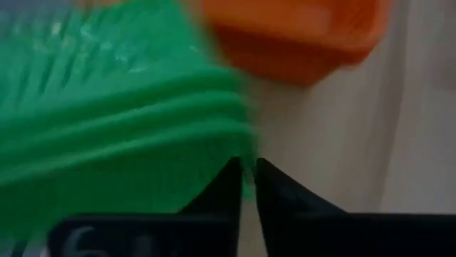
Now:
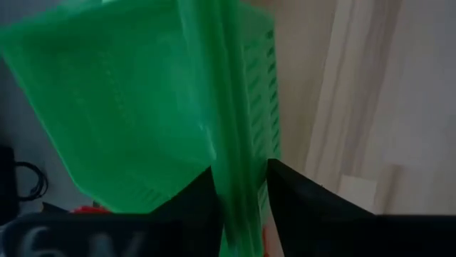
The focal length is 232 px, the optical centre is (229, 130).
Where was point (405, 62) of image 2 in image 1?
[401, 185]
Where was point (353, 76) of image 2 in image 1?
[350, 189]
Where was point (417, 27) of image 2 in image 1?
[410, 153]
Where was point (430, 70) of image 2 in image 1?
[426, 198]
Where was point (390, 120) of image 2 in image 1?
hidden
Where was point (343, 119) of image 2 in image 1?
hidden
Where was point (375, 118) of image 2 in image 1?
hidden
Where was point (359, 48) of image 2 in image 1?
[357, 162]
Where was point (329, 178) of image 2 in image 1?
out of view
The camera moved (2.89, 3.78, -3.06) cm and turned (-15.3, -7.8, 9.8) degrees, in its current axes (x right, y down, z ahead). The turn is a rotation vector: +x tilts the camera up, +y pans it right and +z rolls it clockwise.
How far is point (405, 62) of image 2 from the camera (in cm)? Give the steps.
Same point in image 1: (401, 185)
Lens distortion: small
Corrected for the turn = (401, 185) rotated by (15.3, 7.8, -9.8) degrees = (456, 89)
Shift in x = 456 - 405 = 51 px
Pixels from centre = 456 - 229 = 227 px
Depth = (focal length · move right - pixels from centre · move ahead) / shift = (232 · 2.89 - 227 · (-3.06)) / 51 = (670.48 - (-694.62)) / 51 = 1365.1 / 51 = 26.8 cm
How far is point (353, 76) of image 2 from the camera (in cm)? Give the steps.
Same point in image 1: (350, 189)
Lens distortion: small
Corrected for the turn = (350, 189) rotated by (15.3, 7.8, -9.8) degrees = (394, 103)
Shift in x = 394 - 353 = 41 px
Pixels from centre = 394 - 229 = 165 px
Depth = (focal length · move right - pixels from centre · move ahead) / shift = (232 · 2.89 - 165 · (-3.06)) / 41 = (670.48 - (-504.9)) / 41 = 1175.38 / 41 = 28.7 cm
